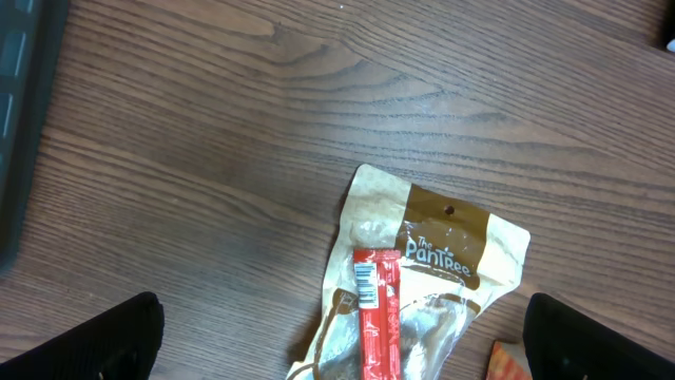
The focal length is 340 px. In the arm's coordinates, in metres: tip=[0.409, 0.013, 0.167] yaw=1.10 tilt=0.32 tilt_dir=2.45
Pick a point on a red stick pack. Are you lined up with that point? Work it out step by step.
Red stick pack: at (375, 262)
Going straight down, the gripper lands at: (321, 204)
Gap right in the image ≈ 0.038 m
Gap up in the image ≈ -0.037 m
Image right, in the arm's axes = (cos(yaw), sin(yaw)) = (cos(1.10), sin(1.10)) = (0.454, 0.891)
Image up, in the arm's axes = (-sin(yaw), cos(yaw)) = (-0.891, 0.454)
Move = gap right · image right + gap up · image up = 0.038 · (0.454, 0.891) + (-0.037) · (-0.891, 0.454) = (0.050, 0.017) m
Target = tip + move = (0.409, 0.013) + (0.050, 0.017) = (0.459, 0.030) m
Length of the move = √(0.050² + 0.017²) = 0.053 m
Lined up (within 0.02 m)? 0.053 ≥ 0.02, so no
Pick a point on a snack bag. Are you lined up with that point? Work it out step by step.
Snack bag: at (462, 247)
Going straight down, the gripper lands at: (321, 204)
Gap right in the image ≈ 0.106 m
Gap up in the image ≈ -0.029 m
Image right, in the arm's axes = (cos(yaw), sin(yaw)) = (cos(1.10), sin(1.10)) = (0.454, 0.891)
Image up, in the arm's axes = (-sin(yaw), cos(yaw)) = (-0.891, 0.454)
Move = gap right · image right + gap up · image up = 0.106 · (0.454, 0.891) + (-0.029) · (-0.891, 0.454) = (0.074, 0.081) m
Target = tip + move = (0.409, 0.013) + (0.074, 0.081) = (0.483, 0.094) m
Length of the move = √(0.074² + 0.081²) = 0.110 m
Lined up (within 0.02 m)? 0.110 ≥ 0.02, so no
